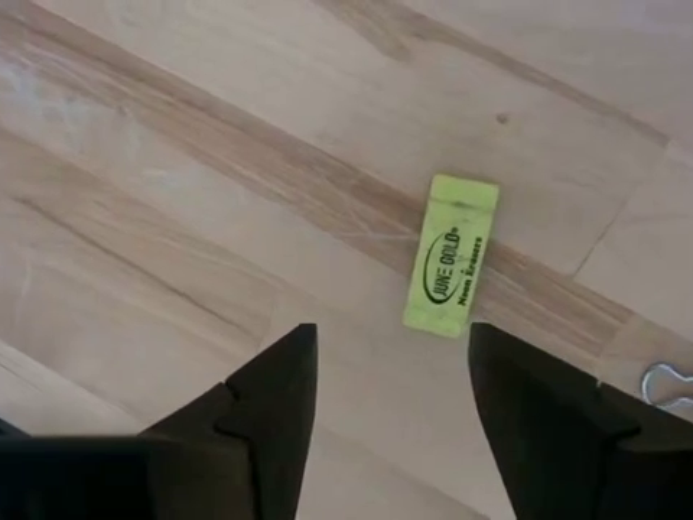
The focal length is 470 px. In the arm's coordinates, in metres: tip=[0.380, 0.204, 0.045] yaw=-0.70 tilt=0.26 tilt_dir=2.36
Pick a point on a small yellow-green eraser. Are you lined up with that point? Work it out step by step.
Small yellow-green eraser: pixel (462, 200)
Going straight down, the gripper lands at: (415, 277)
Error right in the image ~ 0.013 m
Error up in the image ~ 0.025 m
Image right, in the arm's axes = (cos(yaw), sin(yaw)) = (cos(-0.70), sin(-0.70)) = (0.765, -0.644)
Image up, in the arm's axes = (-sin(yaw), cos(yaw)) = (0.644, 0.765)
Move = error right * image right + error up * image up = 0.013 * (0.765, -0.644) + 0.025 * (0.644, 0.765) = (0.026, 0.011) m
New position = tip + move = (0.380, 0.204) + (0.026, 0.011) = (0.406, 0.215) m
Length of the move = sqrt(0.026**2 + 0.011**2) = 0.028 m
Lined up (within 0.02 m)? 0.028 >= 0.02, so no
